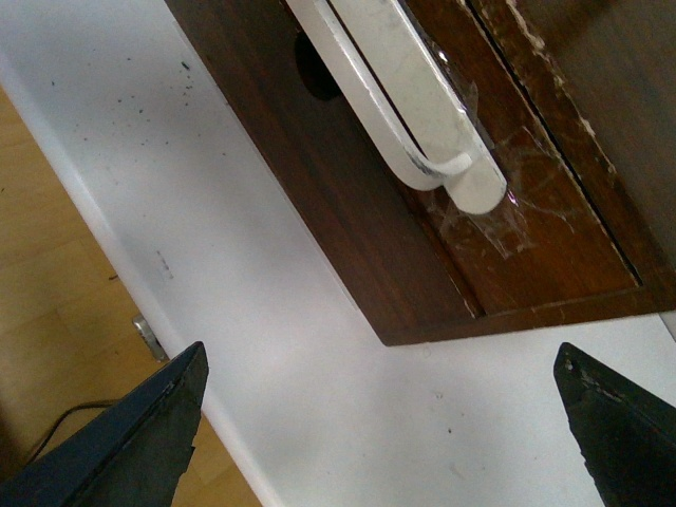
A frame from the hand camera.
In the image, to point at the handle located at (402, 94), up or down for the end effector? Up.
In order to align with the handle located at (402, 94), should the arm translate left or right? Right.
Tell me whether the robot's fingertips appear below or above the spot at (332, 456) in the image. Above.
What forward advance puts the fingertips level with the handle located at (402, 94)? 4.9 in.
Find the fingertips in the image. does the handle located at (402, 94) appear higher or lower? Higher.
